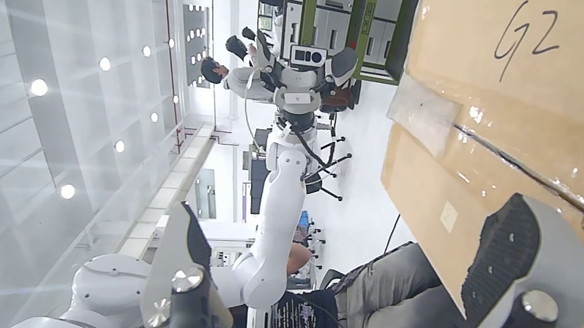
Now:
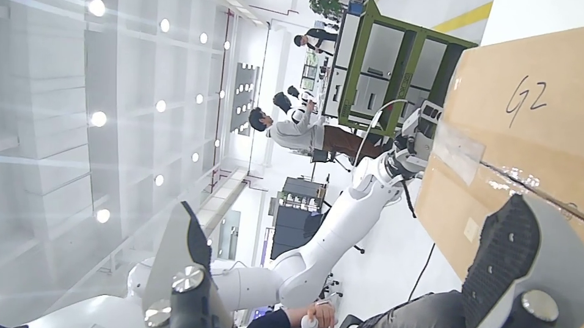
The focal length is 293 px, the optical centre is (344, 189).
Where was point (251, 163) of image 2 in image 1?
[217, 117]
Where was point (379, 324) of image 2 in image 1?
[360, 277]
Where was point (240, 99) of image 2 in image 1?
[193, 46]
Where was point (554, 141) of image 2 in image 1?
[571, 107]
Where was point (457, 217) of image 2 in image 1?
[431, 198]
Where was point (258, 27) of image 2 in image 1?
out of view
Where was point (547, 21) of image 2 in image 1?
out of view
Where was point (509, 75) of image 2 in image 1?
[497, 1]
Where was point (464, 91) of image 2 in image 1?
[434, 26]
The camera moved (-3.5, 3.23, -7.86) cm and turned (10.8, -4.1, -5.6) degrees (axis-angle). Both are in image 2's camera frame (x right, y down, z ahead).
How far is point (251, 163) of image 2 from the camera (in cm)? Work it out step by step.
In image 1: (217, 117)
Lens distortion: small
With the camera's turn undone = (217, 117) rotated by (-10.8, 4.1, 5.6) degrees = (249, 164)
Shift in x = 249 - 251 = -2 px, too small to triangulate
Depth by eye: about 629.9 cm
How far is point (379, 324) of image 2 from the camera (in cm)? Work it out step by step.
In image 1: (360, 277)
Lens distortion: small
With the camera's turn undone = (360, 277) rotated by (-10.8, 4.1, 5.6) degrees = (371, 345)
Shift in y = 345 - 324 = 21 px
Pixels from centre = 345 - 189 = 156 px
Depth = (focal length * move down - pixels from centre * move ahead) / shift = (293 * 3.23 - 156 * (-7.86)) / 21 = (946.39 - (-1226.16)) / 21 = 2172.55 / 21 = 103.5 cm
